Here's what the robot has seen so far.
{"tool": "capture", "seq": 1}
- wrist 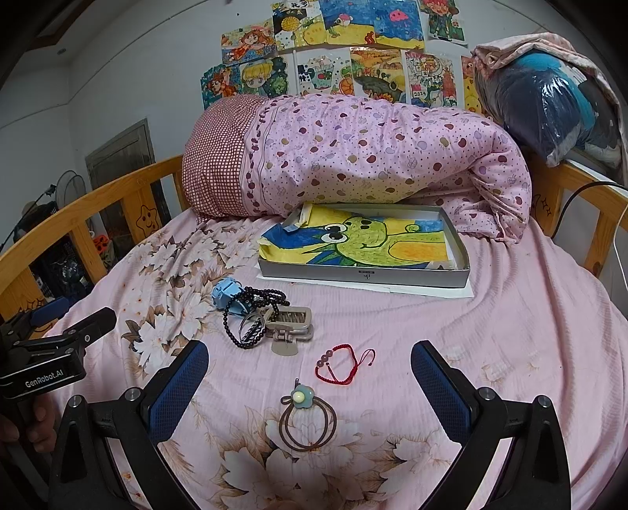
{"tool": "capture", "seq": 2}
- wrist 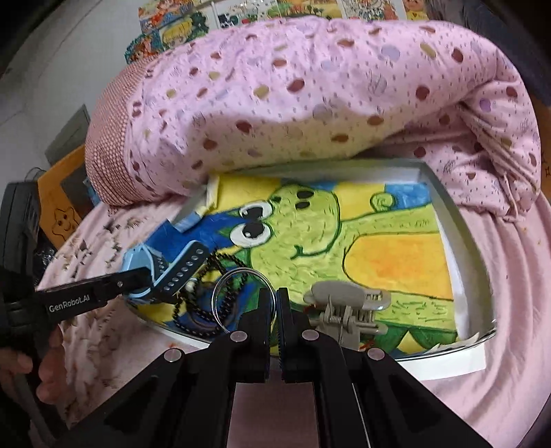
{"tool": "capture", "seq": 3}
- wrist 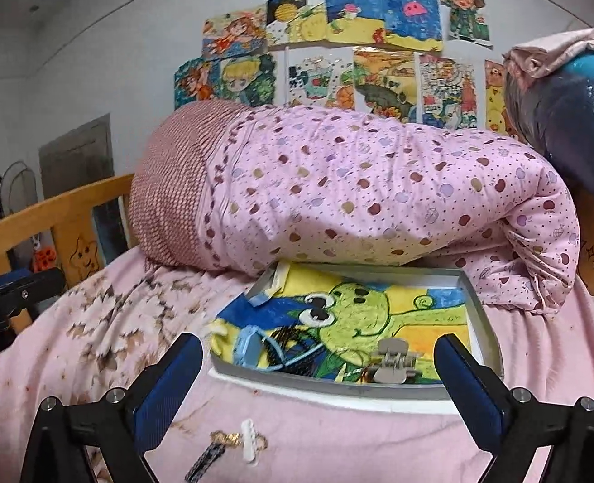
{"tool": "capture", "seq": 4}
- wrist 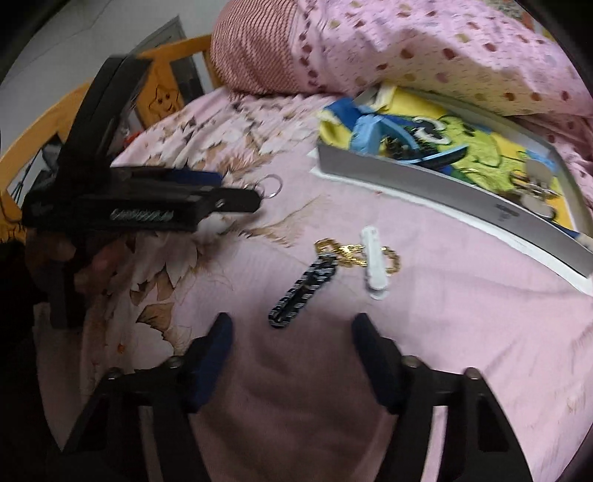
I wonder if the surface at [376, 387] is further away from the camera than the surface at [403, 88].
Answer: No
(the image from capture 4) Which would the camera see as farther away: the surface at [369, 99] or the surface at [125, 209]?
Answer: The surface at [369, 99]
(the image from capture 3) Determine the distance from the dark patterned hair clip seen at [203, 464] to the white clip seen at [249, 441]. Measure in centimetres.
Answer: Approximately 5.4 centimetres
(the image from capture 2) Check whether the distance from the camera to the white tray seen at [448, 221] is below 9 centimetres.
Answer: No
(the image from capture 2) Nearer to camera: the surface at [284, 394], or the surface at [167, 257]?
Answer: The surface at [284, 394]
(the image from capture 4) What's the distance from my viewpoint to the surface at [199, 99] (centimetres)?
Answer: Approximately 40.5 centimetres
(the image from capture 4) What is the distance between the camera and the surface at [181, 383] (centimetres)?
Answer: Approximately 6.5 centimetres
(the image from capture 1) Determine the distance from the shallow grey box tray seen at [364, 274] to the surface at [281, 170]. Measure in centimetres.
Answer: Approximately 29.8 centimetres
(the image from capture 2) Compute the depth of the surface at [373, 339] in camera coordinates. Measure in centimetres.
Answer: Approximately 13.9 centimetres
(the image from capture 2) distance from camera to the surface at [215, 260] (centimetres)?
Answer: Approximately 23.6 centimetres
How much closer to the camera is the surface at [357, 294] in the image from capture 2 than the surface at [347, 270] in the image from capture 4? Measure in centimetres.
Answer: 3.5 centimetres
